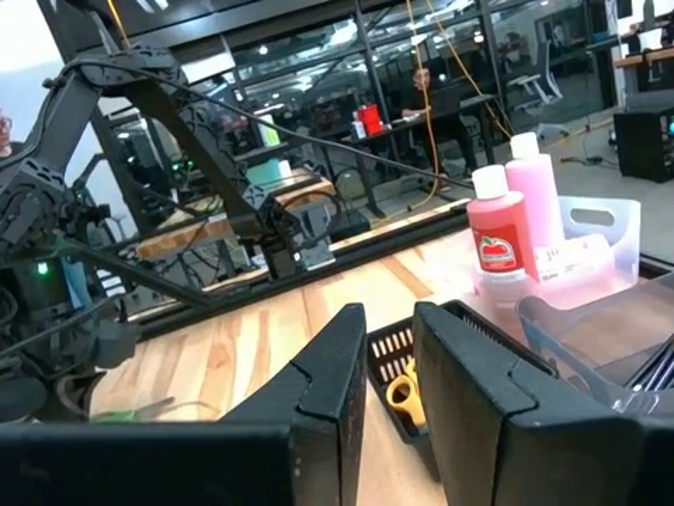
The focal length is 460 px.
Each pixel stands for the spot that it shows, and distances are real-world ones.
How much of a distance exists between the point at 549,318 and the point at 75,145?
0.51 metres

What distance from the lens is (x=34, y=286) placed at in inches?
17.69

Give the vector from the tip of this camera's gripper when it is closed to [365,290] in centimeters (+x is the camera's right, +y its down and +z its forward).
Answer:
(2.8, 3.5, 56.1)

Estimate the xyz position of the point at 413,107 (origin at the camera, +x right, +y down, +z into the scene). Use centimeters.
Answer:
(69.2, -131.0, 411.4)

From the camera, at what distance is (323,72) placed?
3.98 m

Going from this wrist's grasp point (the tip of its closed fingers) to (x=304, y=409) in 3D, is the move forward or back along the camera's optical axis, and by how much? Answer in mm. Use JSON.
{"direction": "back", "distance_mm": 48}

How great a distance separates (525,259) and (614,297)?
0.241 ft

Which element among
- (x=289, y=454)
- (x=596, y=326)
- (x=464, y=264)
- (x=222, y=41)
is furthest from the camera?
(x=222, y=41)

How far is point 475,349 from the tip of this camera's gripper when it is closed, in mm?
31

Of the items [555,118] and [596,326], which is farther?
[555,118]

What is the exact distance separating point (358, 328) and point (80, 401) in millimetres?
487

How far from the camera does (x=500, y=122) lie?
436.3cm

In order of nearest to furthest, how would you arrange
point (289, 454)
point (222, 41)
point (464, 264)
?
point (289, 454) → point (464, 264) → point (222, 41)

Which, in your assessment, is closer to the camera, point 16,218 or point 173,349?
point 16,218

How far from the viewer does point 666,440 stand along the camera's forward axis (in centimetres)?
3.5

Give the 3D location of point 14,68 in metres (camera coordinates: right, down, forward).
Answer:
(-2.017, -1.158, 2.928)

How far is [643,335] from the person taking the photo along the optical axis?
14.39 inches

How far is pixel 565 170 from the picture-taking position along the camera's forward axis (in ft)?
13.65

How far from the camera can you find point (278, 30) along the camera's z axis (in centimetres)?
391.5

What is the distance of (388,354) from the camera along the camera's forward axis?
41.9cm

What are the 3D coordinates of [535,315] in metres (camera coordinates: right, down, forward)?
(0.149, 0.047, 0.338)

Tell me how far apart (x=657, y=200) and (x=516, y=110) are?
1.85 m

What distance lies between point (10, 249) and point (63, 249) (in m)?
0.06

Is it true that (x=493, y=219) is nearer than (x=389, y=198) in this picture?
Yes

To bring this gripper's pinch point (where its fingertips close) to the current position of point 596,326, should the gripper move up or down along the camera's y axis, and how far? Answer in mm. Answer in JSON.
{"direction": "down", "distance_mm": 40}

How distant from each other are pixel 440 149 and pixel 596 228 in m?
4.06

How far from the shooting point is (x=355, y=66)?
398.5 centimetres
